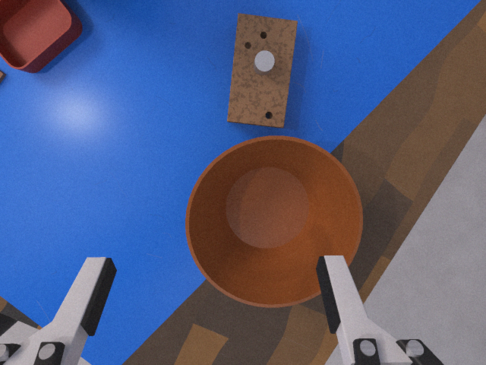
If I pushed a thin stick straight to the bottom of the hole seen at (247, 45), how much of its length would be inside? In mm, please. 6mm.
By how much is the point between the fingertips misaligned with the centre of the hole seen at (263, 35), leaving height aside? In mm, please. 136mm.
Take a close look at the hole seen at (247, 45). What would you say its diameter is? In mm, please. 5mm.
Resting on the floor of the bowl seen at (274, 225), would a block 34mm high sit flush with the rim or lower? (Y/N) Y.
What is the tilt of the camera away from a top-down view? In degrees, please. 10 deg.
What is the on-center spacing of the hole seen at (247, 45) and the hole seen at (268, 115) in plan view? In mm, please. 59mm.
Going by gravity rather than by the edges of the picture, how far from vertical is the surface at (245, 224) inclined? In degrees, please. 90 deg.
